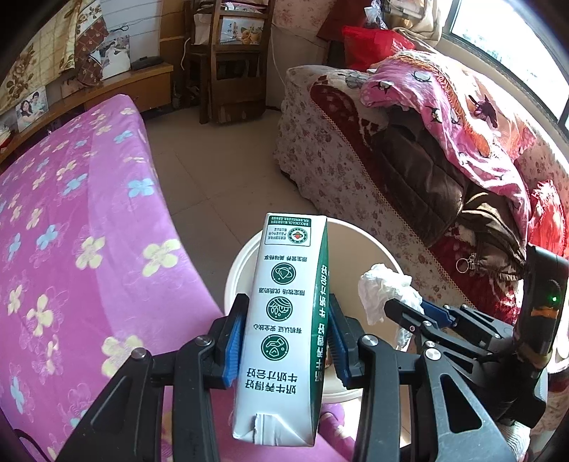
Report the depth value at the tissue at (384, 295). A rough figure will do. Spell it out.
One hundred sixty-nine millimetres.
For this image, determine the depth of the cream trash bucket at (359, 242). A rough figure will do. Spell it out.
Three hundred thirty-four millimetres.
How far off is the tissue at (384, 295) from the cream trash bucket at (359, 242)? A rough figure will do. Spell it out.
One hundred seventy-five millimetres.
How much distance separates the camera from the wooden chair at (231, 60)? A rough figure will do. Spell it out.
Nine hundred thirty-five millimetres.
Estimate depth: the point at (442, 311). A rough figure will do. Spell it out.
One hundred forty-nine millimetres.
